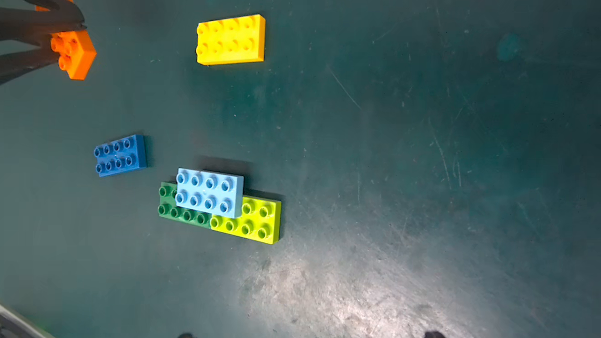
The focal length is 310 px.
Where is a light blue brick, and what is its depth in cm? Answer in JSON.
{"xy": [209, 192], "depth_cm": 26.5}
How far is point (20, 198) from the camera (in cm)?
43.4
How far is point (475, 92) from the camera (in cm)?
19.9
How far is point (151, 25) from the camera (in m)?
0.318
